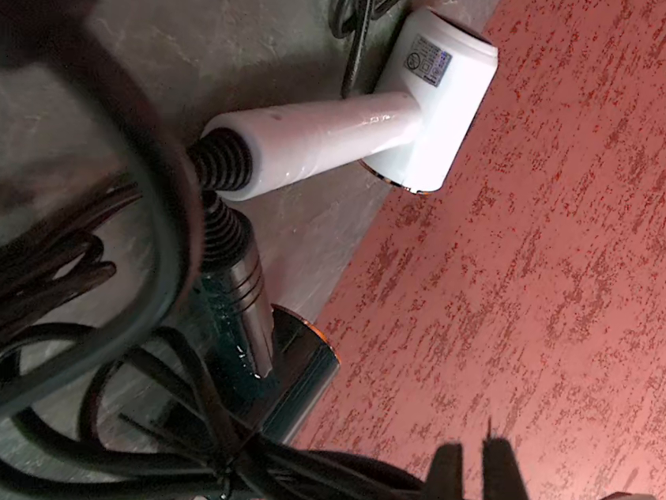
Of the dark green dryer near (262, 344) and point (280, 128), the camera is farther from the dark green dryer near (262, 344).
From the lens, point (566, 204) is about 661 millimeters away.
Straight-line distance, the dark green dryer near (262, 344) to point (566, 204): 481 millimeters.
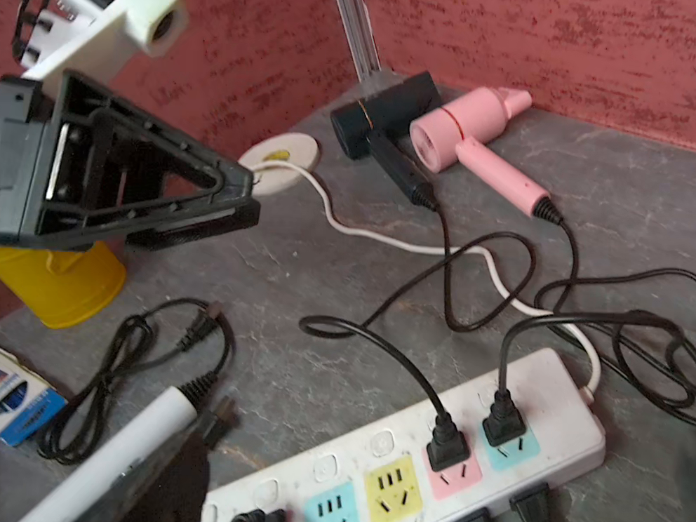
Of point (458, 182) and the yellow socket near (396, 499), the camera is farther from point (458, 182).
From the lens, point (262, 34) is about 759 millimeters away.
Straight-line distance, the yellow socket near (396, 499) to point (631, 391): 190 millimeters.
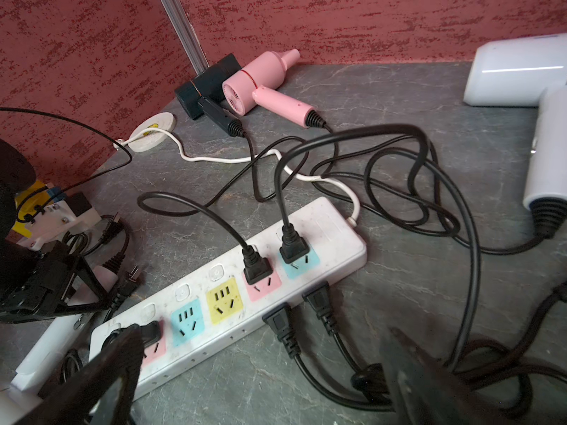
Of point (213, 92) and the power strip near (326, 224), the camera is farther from point (213, 92).
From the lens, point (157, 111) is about 665 millimeters away.
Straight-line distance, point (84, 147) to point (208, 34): 433 millimeters.
